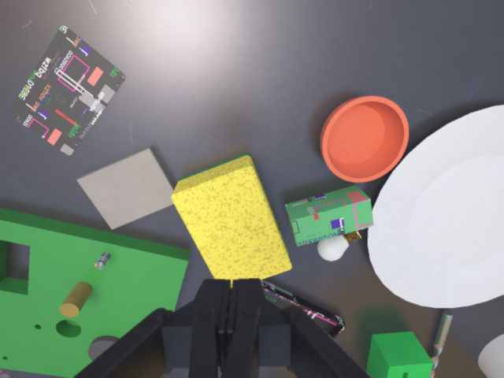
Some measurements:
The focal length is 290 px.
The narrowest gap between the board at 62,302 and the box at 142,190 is 0.010 metres.
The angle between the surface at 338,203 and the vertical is 1°.
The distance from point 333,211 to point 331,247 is 0.045 metres.
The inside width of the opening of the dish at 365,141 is 0.063 metres.
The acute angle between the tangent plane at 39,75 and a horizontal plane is 0°.
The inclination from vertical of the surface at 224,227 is 90°.
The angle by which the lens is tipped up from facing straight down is 23°.
